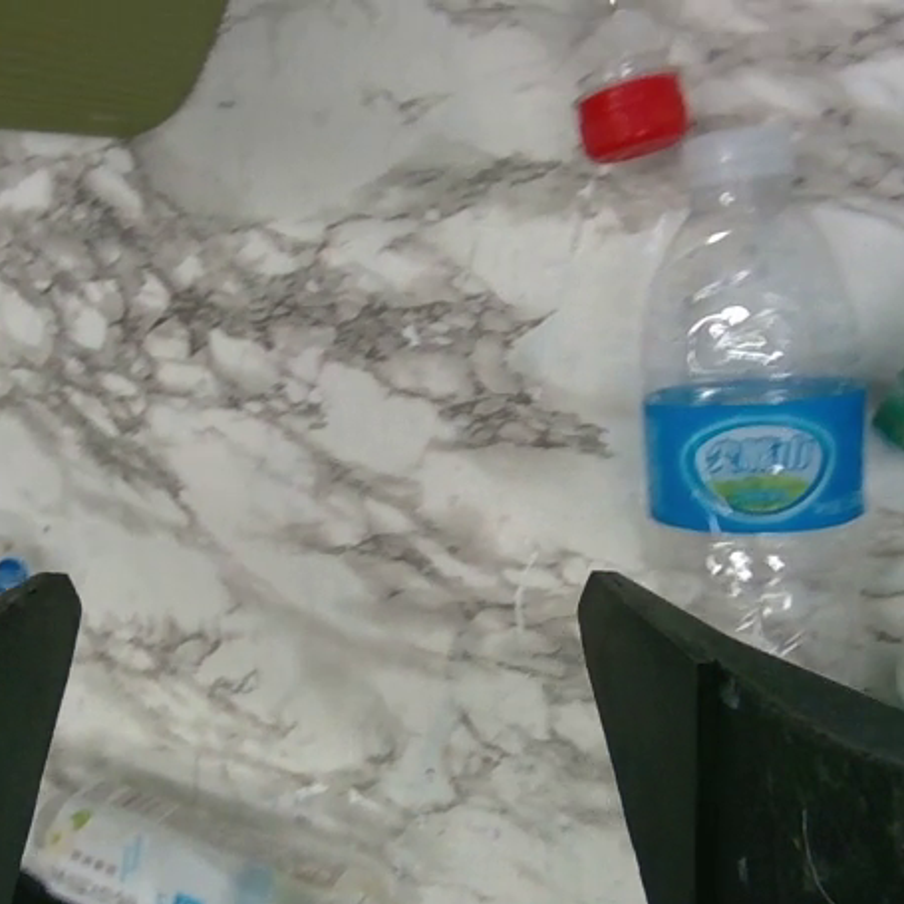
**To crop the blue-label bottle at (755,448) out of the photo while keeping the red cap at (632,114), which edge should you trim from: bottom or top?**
bottom

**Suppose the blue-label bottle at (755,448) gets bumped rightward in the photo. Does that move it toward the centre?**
no

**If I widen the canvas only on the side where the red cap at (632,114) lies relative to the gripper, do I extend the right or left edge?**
right

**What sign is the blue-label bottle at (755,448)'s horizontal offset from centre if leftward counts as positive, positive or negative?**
negative

